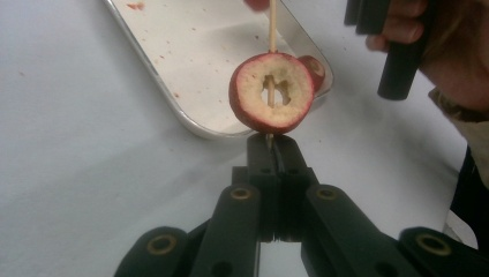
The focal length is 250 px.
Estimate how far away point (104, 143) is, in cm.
11.9
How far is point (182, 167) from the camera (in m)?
0.132
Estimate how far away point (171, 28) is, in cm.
16.8
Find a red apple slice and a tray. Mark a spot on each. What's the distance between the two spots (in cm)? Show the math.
Red apple slice: at (270, 120), depth ≈ 8.5 cm
Tray: at (194, 37), depth ≈ 17.5 cm
Gap in the image plane ≈ 7.8 cm
Depth gap = 17.5 - 8.5 = 9.0 cm
Total distance = √(gap in the image plane² + depth gap²) = √(7.8² + 9.0²) = 11.9 cm
